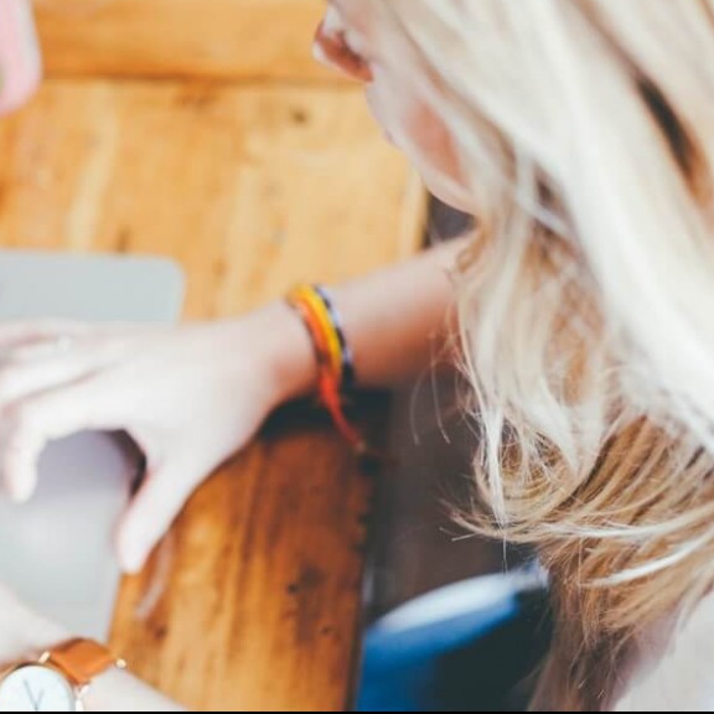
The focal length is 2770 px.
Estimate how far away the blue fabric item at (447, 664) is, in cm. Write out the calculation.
Edges: (365, 650), (546, 650)
True span: about 9.3 cm
Span in the image = 546 - 365 = 181 px
Depth = focal length * true span / span in the image = 2770 * 9.3 / 181 = 142.3 cm
